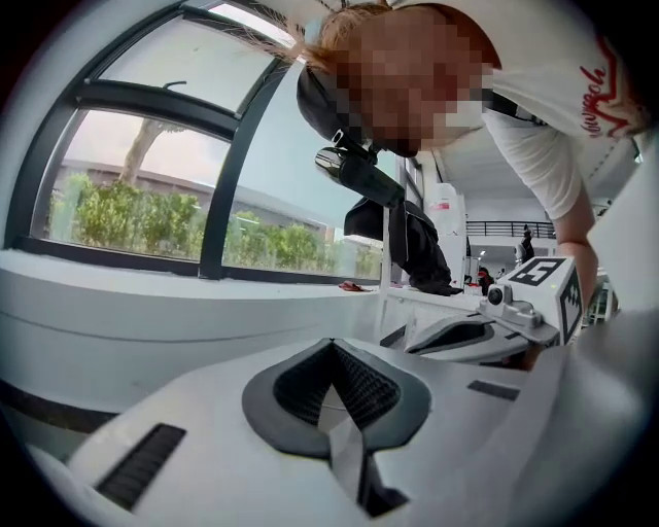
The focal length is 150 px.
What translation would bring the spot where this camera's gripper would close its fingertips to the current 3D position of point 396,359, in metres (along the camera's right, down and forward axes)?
(0.028, 0.001, -0.037)

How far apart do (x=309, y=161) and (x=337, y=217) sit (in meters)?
0.402

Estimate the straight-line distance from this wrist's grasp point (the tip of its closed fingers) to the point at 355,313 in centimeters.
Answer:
57.6

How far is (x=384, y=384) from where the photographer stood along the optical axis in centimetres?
6.1

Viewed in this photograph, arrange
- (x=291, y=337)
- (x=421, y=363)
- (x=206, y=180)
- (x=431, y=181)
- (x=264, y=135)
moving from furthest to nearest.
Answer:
(x=431, y=181)
(x=264, y=135)
(x=206, y=180)
(x=291, y=337)
(x=421, y=363)

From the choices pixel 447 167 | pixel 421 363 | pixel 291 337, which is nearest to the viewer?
pixel 421 363

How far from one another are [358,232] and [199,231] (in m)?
0.631

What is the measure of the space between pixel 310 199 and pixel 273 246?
35.6cm

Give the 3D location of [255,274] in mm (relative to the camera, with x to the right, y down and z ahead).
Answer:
(-333, 59, 649)

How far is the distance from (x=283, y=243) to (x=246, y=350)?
21.62 inches

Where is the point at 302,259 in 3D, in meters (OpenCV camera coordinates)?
(-0.163, -0.006, 0.869)

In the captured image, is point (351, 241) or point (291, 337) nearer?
point (291, 337)

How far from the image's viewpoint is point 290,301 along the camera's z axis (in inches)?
16.60

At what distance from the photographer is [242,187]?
0.598m

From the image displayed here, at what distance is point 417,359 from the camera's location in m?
0.071

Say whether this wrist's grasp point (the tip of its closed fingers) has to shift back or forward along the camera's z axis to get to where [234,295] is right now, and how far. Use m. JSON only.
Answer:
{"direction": "forward", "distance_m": 0.230}

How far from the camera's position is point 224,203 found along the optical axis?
47.0 cm

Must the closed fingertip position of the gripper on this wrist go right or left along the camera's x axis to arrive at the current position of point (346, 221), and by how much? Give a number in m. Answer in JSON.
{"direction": "right", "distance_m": 0.057}

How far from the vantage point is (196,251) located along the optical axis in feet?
1.602

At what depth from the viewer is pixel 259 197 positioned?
2.173 ft

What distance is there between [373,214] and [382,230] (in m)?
0.072

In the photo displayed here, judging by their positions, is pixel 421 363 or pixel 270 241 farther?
pixel 270 241

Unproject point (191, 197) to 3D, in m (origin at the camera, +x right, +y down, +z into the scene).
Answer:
(-0.544, -0.249, 0.458)

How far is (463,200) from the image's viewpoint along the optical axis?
194.6cm

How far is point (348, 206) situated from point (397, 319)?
916 mm

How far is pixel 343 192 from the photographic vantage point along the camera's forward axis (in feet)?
3.482

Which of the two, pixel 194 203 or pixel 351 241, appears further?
pixel 351 241
